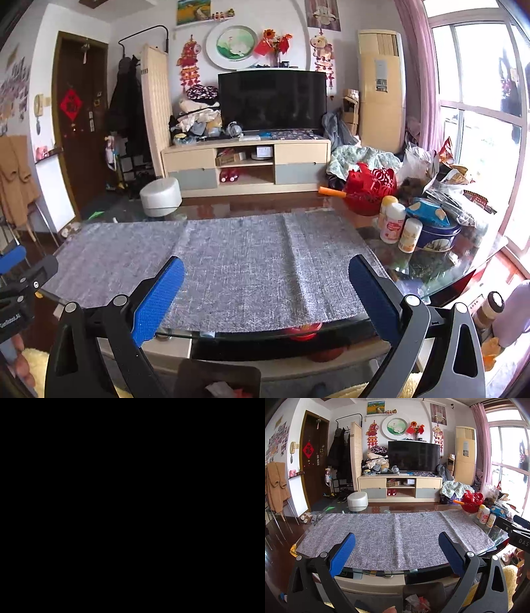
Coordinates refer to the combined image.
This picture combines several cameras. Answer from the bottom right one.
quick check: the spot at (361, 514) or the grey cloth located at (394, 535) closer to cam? grey cloth located at (394, 535)
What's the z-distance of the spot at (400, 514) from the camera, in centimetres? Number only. 64.7
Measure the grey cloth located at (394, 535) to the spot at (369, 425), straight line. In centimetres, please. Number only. 230.2
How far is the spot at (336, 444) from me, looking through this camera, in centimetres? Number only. 161.7
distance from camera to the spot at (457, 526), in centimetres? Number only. 50.7
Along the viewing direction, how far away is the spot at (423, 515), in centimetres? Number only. 62.9
